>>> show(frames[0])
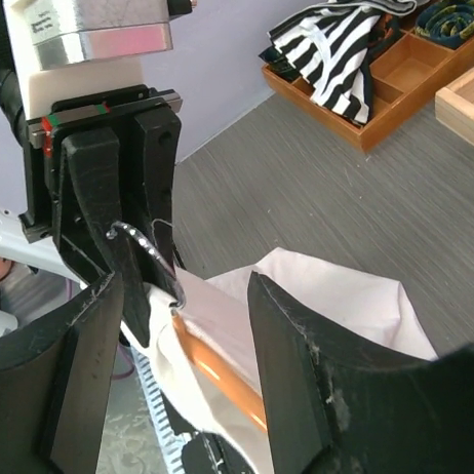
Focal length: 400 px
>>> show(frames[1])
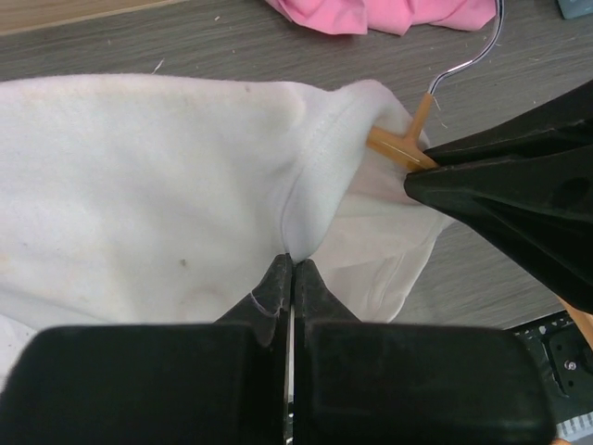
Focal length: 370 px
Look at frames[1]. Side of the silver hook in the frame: right.
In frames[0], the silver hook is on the left.
